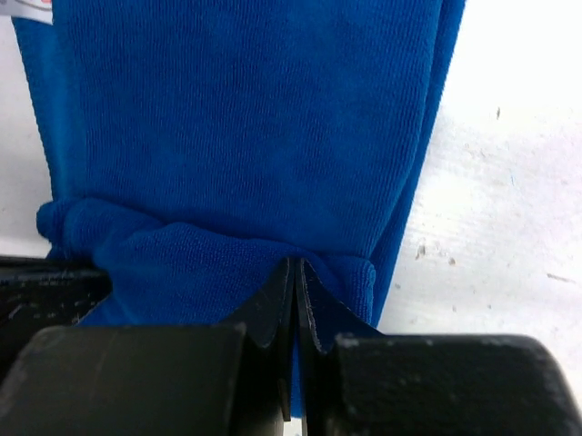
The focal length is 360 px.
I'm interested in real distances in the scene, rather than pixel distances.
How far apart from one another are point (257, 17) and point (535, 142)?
0.116 metres

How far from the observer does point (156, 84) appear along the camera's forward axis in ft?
0.440

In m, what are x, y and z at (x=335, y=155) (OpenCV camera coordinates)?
(0.014, -0.025, 0.133)

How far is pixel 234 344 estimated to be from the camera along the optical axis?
0.034 meters

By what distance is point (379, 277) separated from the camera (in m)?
0.156

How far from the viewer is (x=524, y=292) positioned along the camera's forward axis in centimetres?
16.5

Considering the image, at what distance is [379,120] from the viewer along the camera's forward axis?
12.3 centimetres

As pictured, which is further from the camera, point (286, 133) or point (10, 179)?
point (10, 179)

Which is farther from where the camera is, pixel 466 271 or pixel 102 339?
pixel 466 271

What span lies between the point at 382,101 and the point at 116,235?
11.5cm

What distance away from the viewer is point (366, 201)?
135mm

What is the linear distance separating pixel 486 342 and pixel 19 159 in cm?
20.3

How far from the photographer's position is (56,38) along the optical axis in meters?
0.135

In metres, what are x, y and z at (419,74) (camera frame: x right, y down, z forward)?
(0.039, -0.049, 0.115)

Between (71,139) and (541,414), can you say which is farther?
(71,139)

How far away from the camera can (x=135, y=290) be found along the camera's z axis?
0.153m

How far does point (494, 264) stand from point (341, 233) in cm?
7.6

